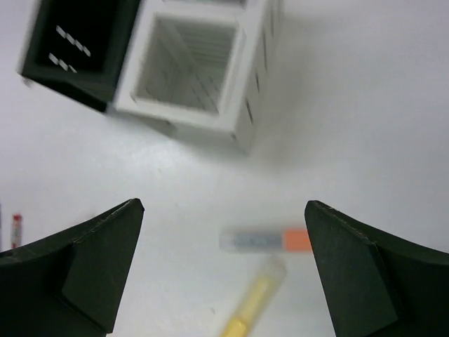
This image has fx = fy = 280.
| L/R of the yellow stick w.r.t. gripper | right |
| claw tip to the orange cap distance (cm) | 18 |
